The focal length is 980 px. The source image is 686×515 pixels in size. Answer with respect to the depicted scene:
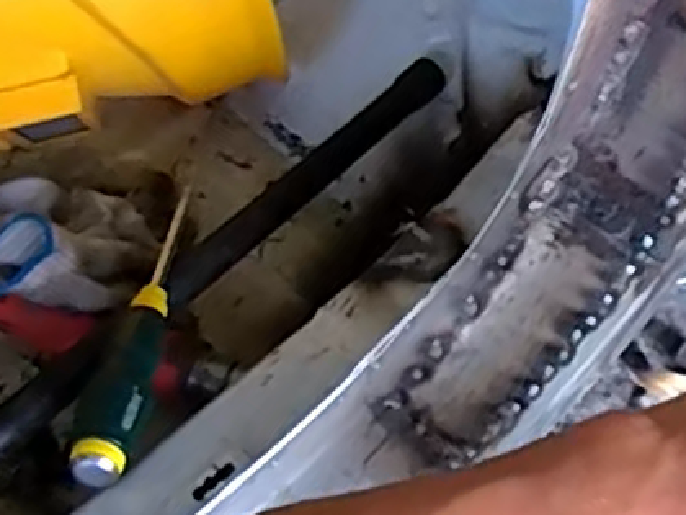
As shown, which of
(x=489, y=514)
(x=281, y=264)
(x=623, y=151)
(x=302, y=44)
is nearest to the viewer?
(x=489, y=514)

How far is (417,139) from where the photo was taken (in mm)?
712

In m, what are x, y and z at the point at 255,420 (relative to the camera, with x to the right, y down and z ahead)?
(-0.046, 0.085, 0.513)

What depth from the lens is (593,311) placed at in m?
0.52

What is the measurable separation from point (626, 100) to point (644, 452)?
0.731ft

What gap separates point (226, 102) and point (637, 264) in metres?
0.36

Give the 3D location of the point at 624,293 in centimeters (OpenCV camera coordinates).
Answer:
(14.6, 1.9, 51.0)

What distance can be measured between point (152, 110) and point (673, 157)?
1.367 feet

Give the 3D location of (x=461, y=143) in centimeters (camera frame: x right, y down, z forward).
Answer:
(8.7, -8.4, 71.3)

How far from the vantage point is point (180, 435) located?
510 mm

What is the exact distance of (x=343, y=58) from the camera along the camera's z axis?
0.76 m

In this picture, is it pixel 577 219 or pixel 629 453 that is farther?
pixel 577 219

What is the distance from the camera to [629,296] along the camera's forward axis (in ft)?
1.69

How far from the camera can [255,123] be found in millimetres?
745

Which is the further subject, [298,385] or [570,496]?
[298,385]

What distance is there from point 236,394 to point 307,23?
36.4 centimetres

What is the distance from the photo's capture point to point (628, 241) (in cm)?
49.9

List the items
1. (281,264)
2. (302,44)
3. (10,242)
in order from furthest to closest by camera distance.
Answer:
(302,44), (281,264), (10,242)

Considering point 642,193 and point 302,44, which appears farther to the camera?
point 302,44

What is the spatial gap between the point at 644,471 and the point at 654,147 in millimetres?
222

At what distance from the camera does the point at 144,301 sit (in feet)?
1.83

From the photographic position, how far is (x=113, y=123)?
0.75m

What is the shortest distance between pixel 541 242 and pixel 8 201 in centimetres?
36.7
